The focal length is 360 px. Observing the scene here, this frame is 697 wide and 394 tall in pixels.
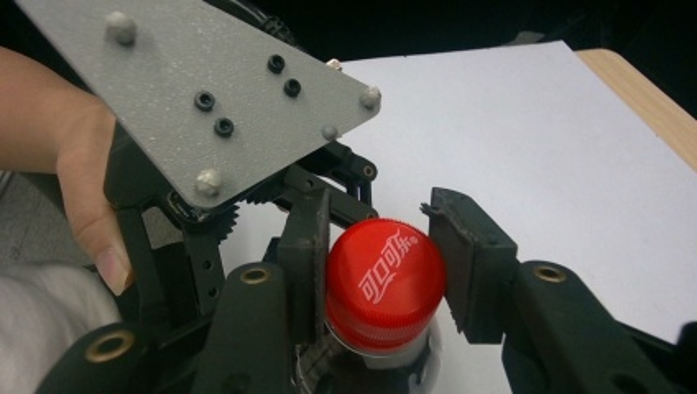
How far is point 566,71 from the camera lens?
474 mm

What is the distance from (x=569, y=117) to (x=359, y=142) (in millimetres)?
254

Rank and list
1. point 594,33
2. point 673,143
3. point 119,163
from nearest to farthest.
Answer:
point 119,163 → point 673,143 → point 594,33

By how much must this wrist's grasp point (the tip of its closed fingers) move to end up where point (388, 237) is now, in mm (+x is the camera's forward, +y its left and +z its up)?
(-23, -1, -4)

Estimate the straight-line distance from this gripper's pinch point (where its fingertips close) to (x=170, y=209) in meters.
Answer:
0.071

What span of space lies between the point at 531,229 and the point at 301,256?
1.027 feet

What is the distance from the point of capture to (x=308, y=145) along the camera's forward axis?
0.095m

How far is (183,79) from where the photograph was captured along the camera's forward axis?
82 millimetres

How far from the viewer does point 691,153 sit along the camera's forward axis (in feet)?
1.354

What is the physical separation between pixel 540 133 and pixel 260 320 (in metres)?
0.427

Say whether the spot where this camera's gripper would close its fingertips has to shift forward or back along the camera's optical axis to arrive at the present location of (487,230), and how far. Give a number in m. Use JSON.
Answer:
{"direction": "back", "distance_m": 0.033}

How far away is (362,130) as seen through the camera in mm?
401

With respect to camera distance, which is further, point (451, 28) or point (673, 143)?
point (451, 28)

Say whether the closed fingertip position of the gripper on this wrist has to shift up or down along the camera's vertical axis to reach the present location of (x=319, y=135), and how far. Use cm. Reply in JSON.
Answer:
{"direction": "up", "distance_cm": 2.3}

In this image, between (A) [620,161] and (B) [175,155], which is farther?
(A) [620,161]

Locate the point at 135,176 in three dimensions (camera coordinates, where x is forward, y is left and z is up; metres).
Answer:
(0.119, 0.071, 0.007)

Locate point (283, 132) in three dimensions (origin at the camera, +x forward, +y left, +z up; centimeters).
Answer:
(9.2, 1.6, 1.6)

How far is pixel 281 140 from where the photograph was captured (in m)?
0.091

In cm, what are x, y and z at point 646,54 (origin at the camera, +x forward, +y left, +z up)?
(127.4, -107.4, 50.9)

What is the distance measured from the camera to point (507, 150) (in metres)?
0.388

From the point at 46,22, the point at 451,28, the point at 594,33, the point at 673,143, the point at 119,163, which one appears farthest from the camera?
the point at 594,33

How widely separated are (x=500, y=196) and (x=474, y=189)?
0.085 ft

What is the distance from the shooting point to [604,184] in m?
0.361

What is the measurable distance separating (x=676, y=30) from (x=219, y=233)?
164.7 cm

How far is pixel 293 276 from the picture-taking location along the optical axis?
0.074 metres

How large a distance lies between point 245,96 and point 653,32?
5.491 ft

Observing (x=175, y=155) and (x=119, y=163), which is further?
(x=119, y=163)
